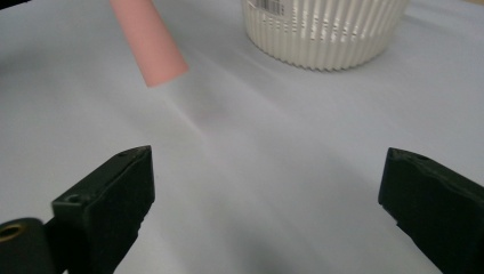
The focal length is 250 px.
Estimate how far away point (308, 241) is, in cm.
13.6
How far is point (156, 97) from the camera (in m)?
0.222
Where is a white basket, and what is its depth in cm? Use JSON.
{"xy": [321, 34], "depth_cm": 19.2}
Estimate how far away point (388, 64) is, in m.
0.221
